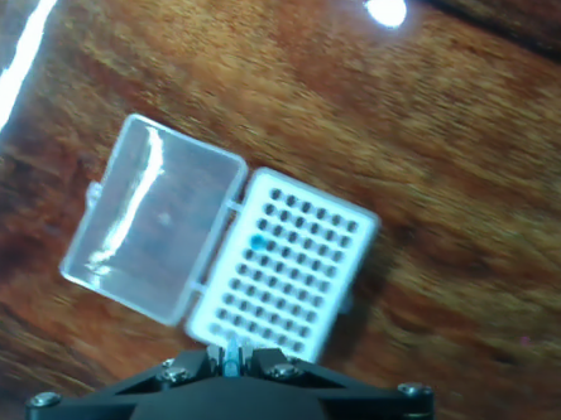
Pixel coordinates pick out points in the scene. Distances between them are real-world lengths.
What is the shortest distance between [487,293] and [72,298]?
0.305 metres

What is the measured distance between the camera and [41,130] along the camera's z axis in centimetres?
40.7

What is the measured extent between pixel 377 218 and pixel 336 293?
0.082 metres

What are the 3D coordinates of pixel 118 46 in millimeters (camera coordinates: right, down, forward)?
(-118, -120, 407)

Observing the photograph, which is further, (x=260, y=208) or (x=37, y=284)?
(x=37, y=284)

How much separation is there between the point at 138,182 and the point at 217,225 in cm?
6.7

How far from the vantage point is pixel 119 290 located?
1.365ft

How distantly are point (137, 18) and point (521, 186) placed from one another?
304mm

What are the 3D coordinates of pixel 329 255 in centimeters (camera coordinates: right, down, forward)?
(3.1, 2.9, 36.6)

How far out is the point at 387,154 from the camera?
422 millimetres

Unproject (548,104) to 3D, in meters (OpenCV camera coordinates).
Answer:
(0.193, -0.077, 0.427)

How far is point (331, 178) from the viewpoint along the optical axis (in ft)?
1.381

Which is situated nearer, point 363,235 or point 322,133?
point 363,235

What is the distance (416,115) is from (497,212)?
9.2 cm

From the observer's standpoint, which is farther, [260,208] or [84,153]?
[84,153]

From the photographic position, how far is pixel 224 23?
0.411 meters

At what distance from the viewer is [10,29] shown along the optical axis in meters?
0.402

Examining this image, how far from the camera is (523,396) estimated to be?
437 millimetres

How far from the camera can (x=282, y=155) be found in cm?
41.8

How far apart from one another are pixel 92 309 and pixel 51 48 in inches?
7.64

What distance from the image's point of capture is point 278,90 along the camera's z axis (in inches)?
16.37
